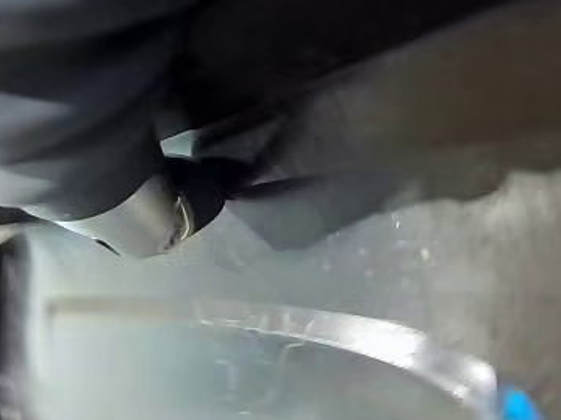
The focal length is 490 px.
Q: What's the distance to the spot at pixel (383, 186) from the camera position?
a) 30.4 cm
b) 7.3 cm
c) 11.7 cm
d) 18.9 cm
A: c
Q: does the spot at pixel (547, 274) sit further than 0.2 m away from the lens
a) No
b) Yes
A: a
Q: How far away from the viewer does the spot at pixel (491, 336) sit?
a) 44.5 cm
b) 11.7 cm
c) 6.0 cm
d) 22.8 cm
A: b
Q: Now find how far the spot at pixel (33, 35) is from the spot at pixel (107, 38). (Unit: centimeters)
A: 1.4 cm.
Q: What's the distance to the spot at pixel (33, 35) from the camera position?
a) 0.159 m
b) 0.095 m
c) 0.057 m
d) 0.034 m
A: c
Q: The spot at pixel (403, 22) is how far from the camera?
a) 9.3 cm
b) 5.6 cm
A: a
